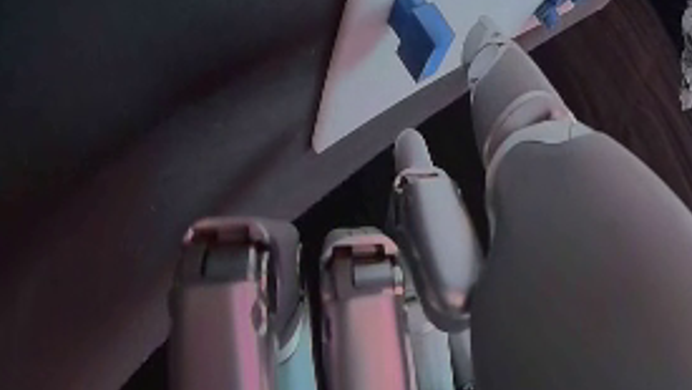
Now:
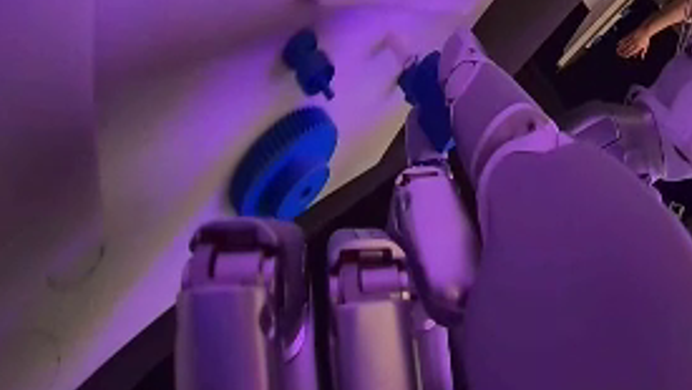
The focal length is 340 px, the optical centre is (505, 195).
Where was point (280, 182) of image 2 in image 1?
out of view
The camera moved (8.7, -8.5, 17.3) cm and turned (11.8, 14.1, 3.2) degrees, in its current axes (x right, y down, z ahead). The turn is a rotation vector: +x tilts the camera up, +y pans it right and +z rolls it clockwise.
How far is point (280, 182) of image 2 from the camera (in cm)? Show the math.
In image 1: out of view, so can't triangulate
Depth by eye: about 13.7 cm
